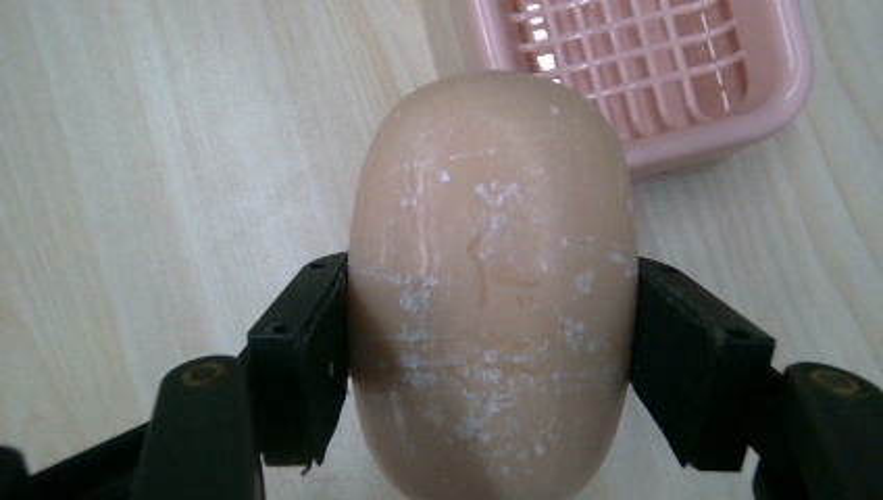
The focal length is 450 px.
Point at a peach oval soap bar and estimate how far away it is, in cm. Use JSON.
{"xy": [494, 259], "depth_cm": 6.9}
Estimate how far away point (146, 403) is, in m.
0.155
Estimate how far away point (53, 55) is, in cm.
16.1
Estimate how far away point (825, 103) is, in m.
0.152
